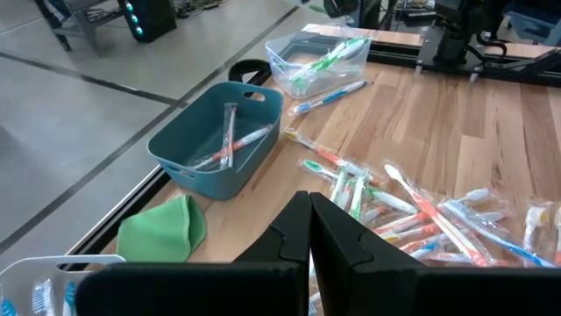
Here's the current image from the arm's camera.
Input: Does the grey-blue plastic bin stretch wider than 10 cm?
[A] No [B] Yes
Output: [B] Yes
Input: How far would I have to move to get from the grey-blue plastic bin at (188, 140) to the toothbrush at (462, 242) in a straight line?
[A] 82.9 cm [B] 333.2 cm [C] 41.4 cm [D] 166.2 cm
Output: [C] 41.4 cm
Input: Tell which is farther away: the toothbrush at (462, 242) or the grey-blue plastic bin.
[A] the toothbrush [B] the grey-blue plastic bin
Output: [B] the grey-blue plastic bin
